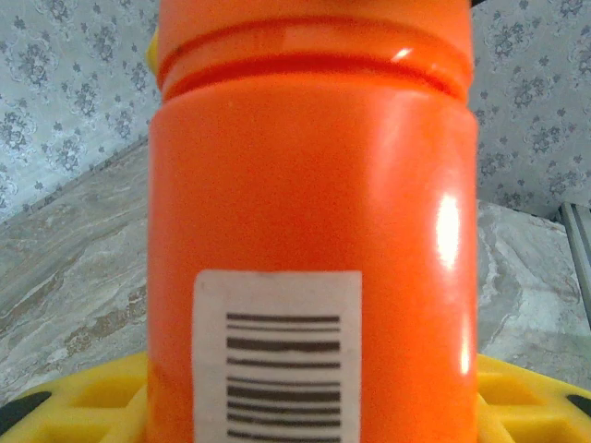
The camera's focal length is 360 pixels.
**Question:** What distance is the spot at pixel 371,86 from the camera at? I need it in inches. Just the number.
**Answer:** 1.8

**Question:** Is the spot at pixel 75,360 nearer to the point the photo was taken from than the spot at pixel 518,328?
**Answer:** Yes

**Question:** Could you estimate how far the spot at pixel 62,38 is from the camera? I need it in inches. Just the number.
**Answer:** 18.6

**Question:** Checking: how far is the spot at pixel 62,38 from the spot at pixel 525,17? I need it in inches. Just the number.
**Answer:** 25.0

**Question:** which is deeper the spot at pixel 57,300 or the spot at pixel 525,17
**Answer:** spot at pixel 525,17

